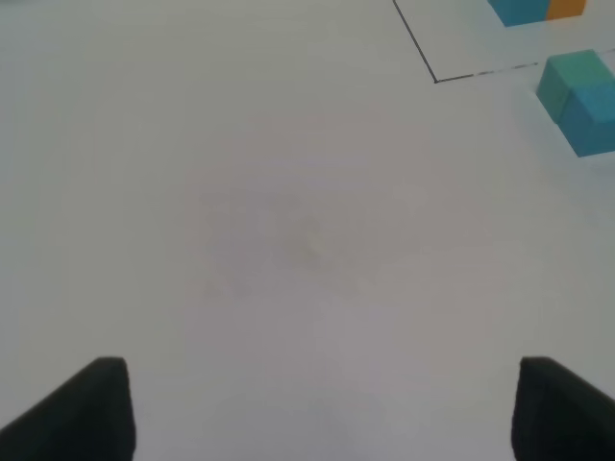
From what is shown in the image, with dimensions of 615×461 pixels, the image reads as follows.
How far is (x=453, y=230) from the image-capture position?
0.430m

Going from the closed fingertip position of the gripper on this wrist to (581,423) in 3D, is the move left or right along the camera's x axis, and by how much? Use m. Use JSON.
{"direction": "right", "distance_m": 0.041}

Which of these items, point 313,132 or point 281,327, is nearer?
point 281,327

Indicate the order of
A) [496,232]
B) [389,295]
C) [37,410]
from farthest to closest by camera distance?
[496,232]
[389,295]
[37,410]

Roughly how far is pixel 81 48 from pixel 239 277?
1.027ft

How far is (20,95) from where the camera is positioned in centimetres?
52.6

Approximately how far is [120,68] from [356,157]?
0.244 meters

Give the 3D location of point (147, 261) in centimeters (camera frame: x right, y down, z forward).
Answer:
(-11.8, 2.0, 41.7)

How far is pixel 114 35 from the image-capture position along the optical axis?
1.897ft

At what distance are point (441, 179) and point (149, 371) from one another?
0.851 feet

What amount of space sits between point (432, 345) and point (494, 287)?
6.4cm

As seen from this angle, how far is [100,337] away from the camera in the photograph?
1.253 feet

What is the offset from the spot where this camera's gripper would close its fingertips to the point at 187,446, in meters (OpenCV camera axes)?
(-0.076, 0.092, 0.216)

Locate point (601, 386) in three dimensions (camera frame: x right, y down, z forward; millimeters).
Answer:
(174, 92, 356)

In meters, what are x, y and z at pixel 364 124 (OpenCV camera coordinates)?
(0.044, -0.094, 0.501)

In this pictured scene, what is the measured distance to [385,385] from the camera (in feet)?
1.179

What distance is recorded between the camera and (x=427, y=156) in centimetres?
47.7

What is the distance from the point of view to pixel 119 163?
1.559 feet

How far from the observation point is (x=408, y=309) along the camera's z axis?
0.391 meters

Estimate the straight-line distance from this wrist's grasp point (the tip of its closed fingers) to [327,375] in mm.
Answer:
247

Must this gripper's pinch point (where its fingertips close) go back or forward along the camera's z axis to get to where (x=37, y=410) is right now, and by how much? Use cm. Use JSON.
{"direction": "back", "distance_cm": 2.8}

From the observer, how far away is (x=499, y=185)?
1.498ft

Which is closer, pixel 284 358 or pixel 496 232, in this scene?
pixel 284 358

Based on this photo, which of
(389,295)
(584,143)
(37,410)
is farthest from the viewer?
(584,143)

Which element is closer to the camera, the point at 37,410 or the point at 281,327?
the point at 37,410

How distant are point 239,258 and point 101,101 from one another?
0.217 metres

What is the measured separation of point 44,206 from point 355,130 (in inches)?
10.02
